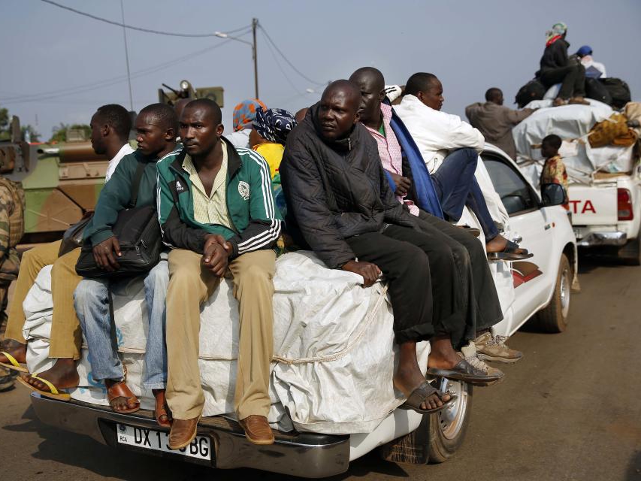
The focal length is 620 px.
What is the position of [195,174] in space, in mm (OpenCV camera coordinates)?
(-671, -352, 3289)

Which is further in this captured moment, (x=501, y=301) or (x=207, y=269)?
(x=501, y=301)

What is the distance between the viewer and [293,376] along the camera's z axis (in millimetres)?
2715

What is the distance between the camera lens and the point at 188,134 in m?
3.23

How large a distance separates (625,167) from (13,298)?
8.14m

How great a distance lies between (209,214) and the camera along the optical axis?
3260mm

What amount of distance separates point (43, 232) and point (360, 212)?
10.1m

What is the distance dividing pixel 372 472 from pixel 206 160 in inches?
78.4

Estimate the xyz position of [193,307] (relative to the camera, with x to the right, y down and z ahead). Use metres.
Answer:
(-0.59, 0.31, 2.85)

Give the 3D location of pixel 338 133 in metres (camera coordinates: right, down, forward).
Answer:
(0.10, -0.58, 3.35)

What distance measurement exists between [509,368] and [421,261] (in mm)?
2635

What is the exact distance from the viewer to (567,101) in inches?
395

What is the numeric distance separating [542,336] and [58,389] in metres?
4.58

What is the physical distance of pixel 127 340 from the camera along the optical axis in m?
3.10

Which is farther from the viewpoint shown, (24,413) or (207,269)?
(24,413)

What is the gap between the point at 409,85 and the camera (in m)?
4.78

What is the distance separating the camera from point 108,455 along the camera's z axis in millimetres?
3889

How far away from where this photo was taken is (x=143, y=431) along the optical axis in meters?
2.99

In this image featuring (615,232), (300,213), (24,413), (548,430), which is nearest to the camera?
(300,213)

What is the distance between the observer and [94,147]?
4143 millimetres

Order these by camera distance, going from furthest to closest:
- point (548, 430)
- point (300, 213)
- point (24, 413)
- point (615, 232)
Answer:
point (615, 232) → point (24, 413) → point (548, 430) → point (300, 213)

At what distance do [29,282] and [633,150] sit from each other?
327 inches

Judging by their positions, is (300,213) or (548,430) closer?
(300,213)
